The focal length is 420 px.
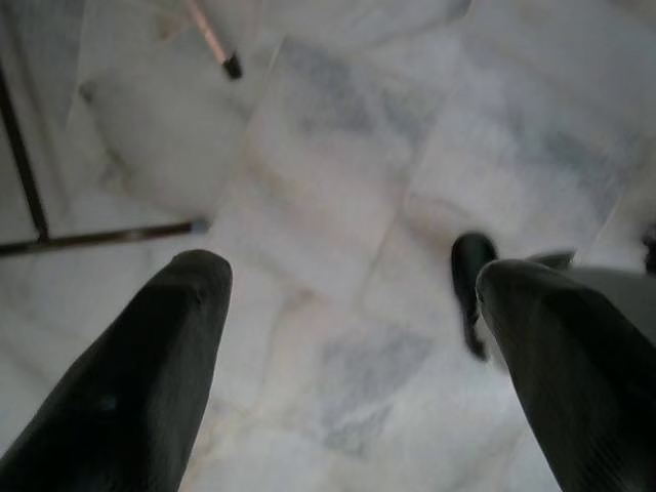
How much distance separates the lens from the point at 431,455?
2.095ft

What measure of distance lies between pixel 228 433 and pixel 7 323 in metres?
0.517

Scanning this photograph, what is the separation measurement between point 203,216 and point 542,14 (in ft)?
1.847

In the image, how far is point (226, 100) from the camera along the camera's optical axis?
0.631 metres

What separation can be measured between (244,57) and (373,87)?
0.658 ft

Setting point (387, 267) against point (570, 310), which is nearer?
point (570, 310)

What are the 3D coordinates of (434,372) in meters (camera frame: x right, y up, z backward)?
(0.157, -0.194, -0.622)

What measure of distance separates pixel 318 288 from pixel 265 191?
0.170 m

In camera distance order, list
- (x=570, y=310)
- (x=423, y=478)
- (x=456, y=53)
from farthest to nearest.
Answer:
(x=423, y=478) > (x=456, y=53) > (x=570, y=310)

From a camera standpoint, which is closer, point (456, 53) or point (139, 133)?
point (456, 53)

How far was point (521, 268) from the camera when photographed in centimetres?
9.1

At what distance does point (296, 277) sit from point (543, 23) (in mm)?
494

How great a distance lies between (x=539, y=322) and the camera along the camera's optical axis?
0.246ft

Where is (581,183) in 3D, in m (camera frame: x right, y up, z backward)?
(0.346, 0.083, -0.564)

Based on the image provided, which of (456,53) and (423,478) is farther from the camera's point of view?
(423,478)

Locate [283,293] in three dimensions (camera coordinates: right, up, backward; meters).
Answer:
(-0.073, -0.077, -0.647)

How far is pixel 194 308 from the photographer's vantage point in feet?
0.238

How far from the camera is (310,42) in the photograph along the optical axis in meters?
0.603

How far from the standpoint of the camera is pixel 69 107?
705 millimetres

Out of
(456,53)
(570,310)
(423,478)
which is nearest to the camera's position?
(570,310)

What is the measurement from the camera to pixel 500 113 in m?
0.571

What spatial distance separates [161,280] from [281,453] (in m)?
0.690

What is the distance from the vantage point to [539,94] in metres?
0.560
